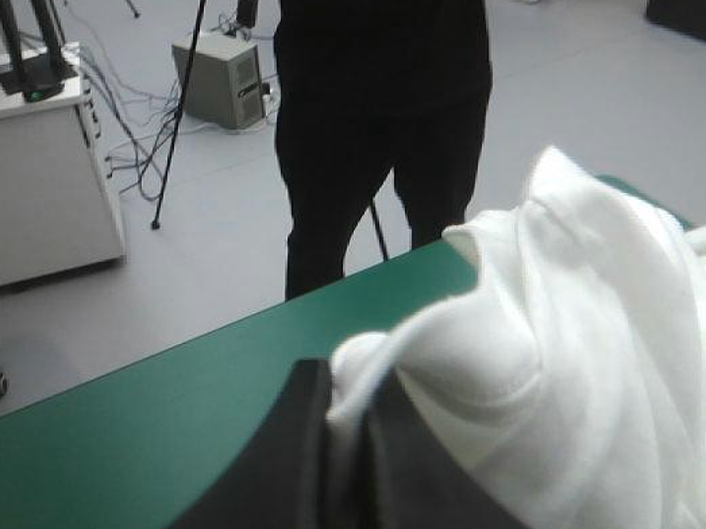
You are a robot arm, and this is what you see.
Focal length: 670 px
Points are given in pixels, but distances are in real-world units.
<question>How long would a straight line from the point at (168, 267) to the point at (423, 27) be?</question>
<answer>Roughly 134 centimetres in a straight line.</answer>
<question>Please give distance of the point at (272, 142) from the point at (11, 285).</question>
<answer>About 111 centimetres, straight-line.</answer>
<question>Depth of the point at (168, 267) from the viewer?</question>
<answer>Estimated at 215 centimetres.</answer>
<question>At what distance from the camera does the point at (483, 45) appear?</question>
<answer>I'd estimate 119 centimetres.</answer>
<question>Between the point at (38, 489) and the point at (7, 263), how far is it?</question>
<answer>Estimated: 157 centimetres.</answer>
